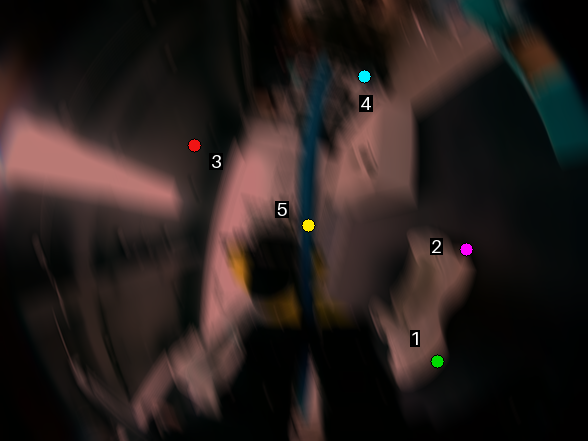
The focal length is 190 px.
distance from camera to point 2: 10.5 in
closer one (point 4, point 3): point 4
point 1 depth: 9.3 in
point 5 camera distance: 3.6 in
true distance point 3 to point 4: 146.0 in
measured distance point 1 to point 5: 15.2 in
